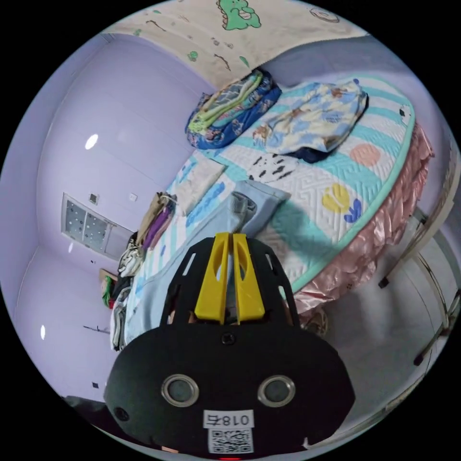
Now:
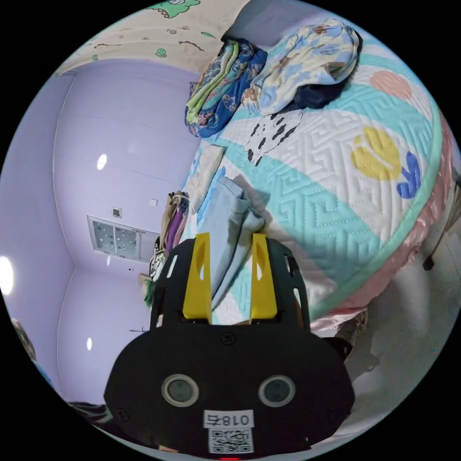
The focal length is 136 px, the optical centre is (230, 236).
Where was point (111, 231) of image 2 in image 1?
[82, 216]
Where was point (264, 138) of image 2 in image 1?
[265, 170]
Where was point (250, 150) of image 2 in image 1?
[251, 175]
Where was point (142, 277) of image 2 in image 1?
[103, 272]
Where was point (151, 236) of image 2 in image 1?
[122, 231]
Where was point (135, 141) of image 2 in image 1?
[134, 132]
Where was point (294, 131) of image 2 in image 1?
[290, 174]
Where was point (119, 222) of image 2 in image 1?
[94, 208]
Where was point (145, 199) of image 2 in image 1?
[125, 191]
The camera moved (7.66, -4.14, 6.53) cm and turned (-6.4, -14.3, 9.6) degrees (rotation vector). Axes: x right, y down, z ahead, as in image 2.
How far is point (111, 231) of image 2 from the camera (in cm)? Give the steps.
Same point in image 1: (82, 216)
Lens distortion: too large to triangulate
Estimated depth ~ 174.2 cm
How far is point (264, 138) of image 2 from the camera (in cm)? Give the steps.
Same point in image 1: (265, 170)
Lens distortion: too large to triangulate
Estimated depth ~ 24.2 cm
